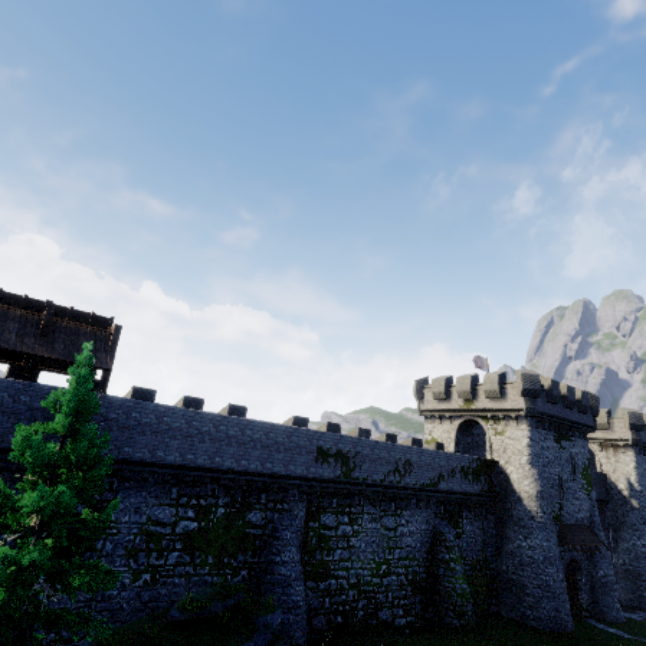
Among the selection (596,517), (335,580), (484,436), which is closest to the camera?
(335,580)

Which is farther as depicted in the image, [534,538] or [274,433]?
[534,538]

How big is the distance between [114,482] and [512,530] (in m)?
28.7

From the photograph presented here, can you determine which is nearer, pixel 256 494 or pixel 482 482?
pixel 256 494

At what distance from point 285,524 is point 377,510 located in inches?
290

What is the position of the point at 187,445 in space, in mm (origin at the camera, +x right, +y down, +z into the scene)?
(-6500, 5758, 21747)

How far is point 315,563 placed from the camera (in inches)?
1027

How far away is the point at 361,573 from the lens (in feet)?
92.1

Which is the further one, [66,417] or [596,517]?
[596,517]

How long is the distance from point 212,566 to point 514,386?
2648 cm

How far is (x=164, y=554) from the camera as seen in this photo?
68.4 feet

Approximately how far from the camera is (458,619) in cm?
3011

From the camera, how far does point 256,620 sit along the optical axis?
1863 cm

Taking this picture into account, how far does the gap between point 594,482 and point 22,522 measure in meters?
51.3

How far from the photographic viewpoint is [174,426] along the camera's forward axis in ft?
70.4

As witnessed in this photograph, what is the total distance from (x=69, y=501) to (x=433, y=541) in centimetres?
2707

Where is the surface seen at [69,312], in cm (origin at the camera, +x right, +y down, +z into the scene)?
(-1211, -49, 2099)

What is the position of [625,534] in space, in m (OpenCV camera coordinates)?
(28.48, 19.98, 47.84)

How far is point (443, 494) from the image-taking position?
110ft

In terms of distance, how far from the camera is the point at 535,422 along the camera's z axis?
1476 inches

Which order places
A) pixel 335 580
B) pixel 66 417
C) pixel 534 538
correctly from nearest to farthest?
pixel 66 417
pixel 335 580
pixel 534 538

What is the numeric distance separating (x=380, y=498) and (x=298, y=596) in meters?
8.49

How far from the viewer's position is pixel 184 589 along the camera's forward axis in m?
21.2
